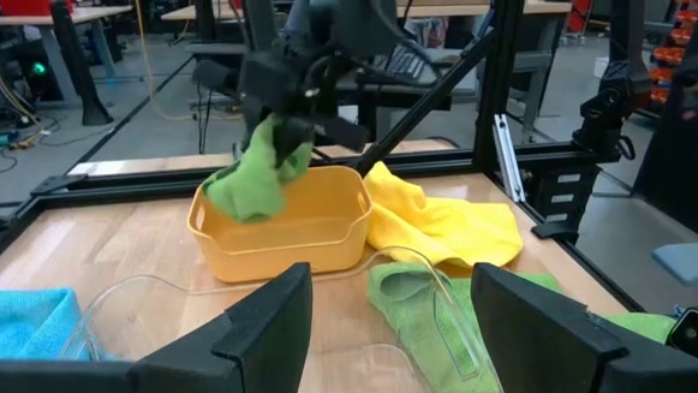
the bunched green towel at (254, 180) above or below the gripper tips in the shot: above
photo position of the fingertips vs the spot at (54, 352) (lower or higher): higher
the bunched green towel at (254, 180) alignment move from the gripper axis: left by 12.0 cm, then down by 4.4 cm
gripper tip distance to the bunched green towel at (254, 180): 32.3 cm
